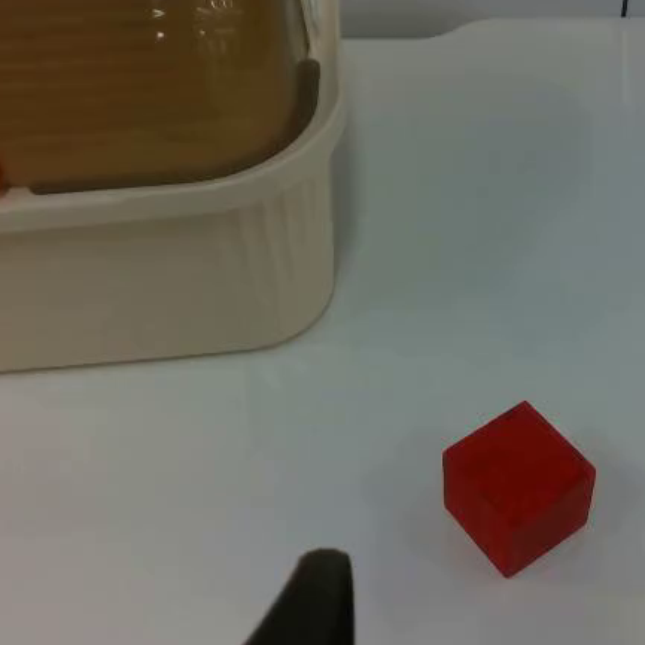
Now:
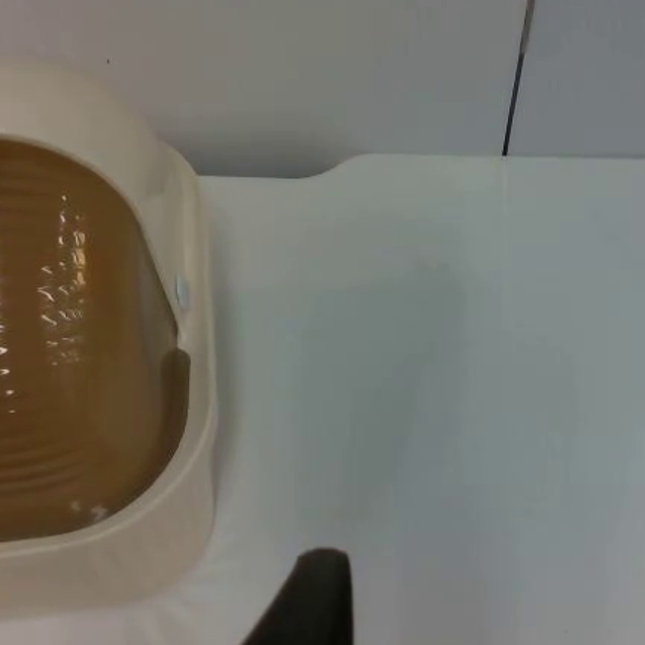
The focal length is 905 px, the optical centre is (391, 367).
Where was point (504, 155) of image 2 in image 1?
[622, 16]
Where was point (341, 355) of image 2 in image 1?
[459, 167]
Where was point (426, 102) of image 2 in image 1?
out of view
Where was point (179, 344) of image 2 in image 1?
[310, 56]
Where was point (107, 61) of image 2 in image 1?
out of view
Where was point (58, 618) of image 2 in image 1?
[180, 359]
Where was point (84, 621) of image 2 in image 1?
[204, 363]
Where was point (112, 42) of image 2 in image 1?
out of view
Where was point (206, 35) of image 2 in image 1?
out of view
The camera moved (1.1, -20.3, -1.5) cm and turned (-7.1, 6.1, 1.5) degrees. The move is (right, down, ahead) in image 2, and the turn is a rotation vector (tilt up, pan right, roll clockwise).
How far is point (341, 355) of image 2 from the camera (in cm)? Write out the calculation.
Match in image 1: (459, 167)
Lens distortion: small
Without the rotation = (459, 167) rotated by (7.1, -6.1, -1.5) degrees = (356, 45)
Parallax in y = 45 − 355 = -310 px
Pixels from centre = 45 − 367 = -322 px
Depth = (focal length × move down − pixels from centre × move ahead) ÷ parallax = (905 × (-20.3) − (-322) × (-1.5)) ÷ (-310) = (-18371.5 − 483) ÷ (-310) = -18854.5 ÷ (-310) = 60.8 cm
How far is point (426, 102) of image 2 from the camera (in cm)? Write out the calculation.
Match in image 1: out of view, so can't triangulate
Depth by eye ≈ 67.7 cm
